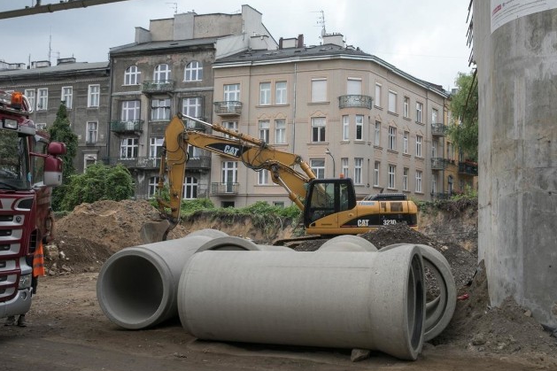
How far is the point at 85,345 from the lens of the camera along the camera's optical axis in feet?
30.4

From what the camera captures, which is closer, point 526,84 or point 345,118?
point 526,84

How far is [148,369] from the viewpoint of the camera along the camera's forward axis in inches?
307

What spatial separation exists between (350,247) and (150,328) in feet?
11.0

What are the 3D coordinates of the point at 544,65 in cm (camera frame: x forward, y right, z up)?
(834, 334, 150)

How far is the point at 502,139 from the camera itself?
348 inches

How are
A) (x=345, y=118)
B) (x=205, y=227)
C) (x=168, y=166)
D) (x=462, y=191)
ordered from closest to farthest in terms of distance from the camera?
1. (x=168, y=166)
2. (x=205, y=227)
3. (x=345, y=118)
4. (x=462, y=191)

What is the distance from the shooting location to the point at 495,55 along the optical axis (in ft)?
29.7

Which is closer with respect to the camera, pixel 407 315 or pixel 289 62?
pixel 407 315

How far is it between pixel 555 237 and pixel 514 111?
1725mm

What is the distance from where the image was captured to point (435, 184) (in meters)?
58.5

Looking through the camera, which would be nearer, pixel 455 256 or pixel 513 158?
pixel 513 158

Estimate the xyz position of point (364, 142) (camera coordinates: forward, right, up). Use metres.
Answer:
(47.78, 6.08, 3.07)

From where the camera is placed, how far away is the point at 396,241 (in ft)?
55.5

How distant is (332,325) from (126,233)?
55.8ft

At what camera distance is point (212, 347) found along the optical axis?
354 inches

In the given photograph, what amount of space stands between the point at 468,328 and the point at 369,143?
39.8 meters

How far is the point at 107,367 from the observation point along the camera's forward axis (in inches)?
312

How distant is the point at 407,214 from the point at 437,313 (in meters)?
11.4

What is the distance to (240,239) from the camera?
10.9 metres

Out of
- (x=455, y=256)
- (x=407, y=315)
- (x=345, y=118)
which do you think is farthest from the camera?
(x=345, y=118)

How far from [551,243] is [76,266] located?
15300 millimetres

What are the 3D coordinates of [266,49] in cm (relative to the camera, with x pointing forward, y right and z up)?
(5396, -98, 1087)
